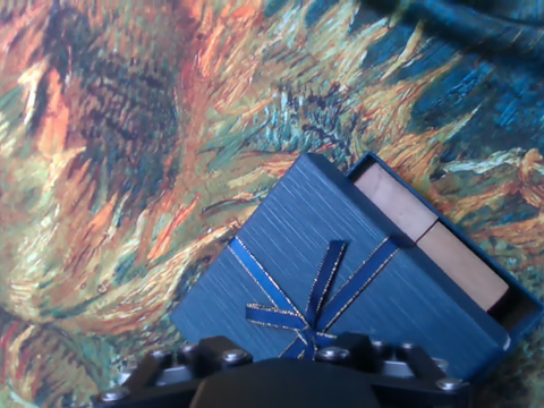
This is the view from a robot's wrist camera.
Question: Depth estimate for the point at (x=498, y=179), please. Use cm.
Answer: 37.8 cm

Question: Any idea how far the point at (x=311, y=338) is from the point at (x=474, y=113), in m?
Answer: 0.213 m

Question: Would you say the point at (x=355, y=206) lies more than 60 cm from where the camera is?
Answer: no

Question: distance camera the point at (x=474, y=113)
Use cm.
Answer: 38.2 cm

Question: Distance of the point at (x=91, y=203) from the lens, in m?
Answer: 0.432 m

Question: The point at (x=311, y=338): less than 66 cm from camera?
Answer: yes

